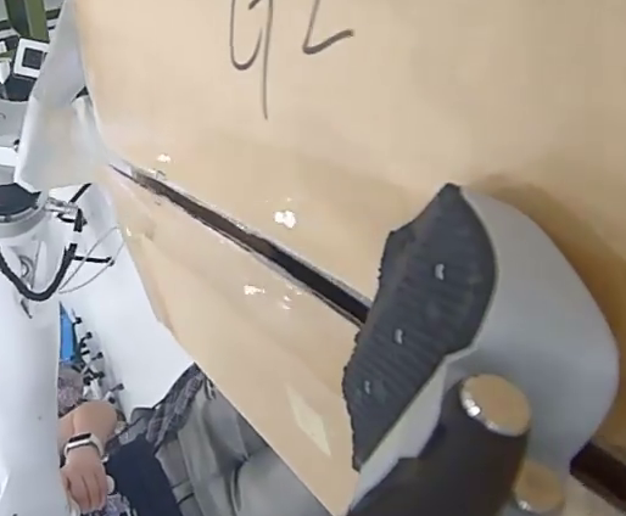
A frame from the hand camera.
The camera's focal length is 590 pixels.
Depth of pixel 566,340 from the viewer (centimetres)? 8.6 centimetres.
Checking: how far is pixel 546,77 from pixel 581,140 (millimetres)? 10 millimetres.
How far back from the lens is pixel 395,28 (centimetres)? 10.8 centimetres.
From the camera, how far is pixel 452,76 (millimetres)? 104 millimetres.
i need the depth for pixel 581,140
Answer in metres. 0.093 metres.
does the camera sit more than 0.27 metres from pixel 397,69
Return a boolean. False
